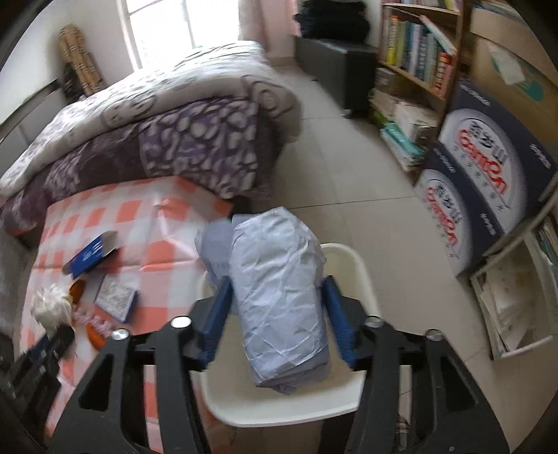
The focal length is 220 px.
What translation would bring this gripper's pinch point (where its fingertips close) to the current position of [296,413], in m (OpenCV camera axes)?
(0.020, 0.182, 0.055)

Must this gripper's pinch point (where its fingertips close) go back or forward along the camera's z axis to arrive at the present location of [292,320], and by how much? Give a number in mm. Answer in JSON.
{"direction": "back", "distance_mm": 36}

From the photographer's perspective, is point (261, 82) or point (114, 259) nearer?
point (114, 259)

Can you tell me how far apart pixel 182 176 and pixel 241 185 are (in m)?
0.145

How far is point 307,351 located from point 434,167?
0.710m

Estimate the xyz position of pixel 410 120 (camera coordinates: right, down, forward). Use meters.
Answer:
(0.458, -0.375, 0.577)

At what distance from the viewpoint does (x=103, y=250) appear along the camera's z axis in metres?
0.258

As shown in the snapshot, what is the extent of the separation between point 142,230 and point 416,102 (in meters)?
1.071

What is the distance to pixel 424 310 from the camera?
45.6 cm

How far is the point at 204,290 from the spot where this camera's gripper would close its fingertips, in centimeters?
17.9

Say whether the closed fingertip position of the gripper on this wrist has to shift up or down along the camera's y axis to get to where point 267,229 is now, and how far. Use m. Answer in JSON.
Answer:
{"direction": "up", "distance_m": 0.036}

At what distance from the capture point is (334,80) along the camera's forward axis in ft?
3.038

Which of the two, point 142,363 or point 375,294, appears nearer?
point 142,363

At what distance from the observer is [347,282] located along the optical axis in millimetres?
299

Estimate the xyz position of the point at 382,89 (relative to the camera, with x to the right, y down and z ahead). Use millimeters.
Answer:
(469, -629, 739)

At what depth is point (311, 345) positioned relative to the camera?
87 millimetres

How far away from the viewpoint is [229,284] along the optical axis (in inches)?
4.38

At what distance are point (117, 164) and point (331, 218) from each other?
624mm

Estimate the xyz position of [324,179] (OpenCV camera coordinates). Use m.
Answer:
(0.163, -0.174, 0.744)

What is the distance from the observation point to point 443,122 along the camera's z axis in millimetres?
451

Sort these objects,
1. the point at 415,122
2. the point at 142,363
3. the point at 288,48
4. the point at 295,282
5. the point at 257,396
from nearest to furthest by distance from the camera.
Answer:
the point at 142,363 < the point at 295,282 < the point at 257,396 < the point at 415,122 < the point at 288,48

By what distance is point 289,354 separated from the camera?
86 mm

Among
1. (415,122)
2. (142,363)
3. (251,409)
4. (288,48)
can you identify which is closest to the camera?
(142,363)

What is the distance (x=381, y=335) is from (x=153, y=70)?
147.5 centimetres

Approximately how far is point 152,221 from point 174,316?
0.617 ft

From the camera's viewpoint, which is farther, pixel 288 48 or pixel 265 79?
pixel 288 48

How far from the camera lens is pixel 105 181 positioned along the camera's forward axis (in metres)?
0.424
